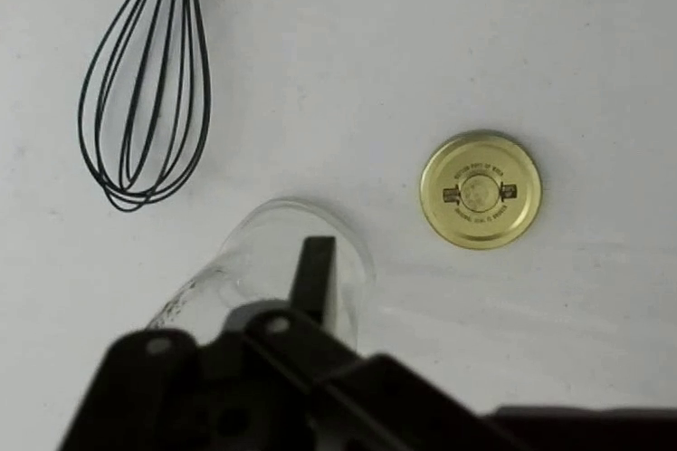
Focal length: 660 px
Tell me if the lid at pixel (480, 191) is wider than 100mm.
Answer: Nope.
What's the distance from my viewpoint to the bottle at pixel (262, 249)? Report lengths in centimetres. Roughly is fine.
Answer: The depth is 36cm.
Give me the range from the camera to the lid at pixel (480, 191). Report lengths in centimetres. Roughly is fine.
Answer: Roughly 37cm from the viewpoint.
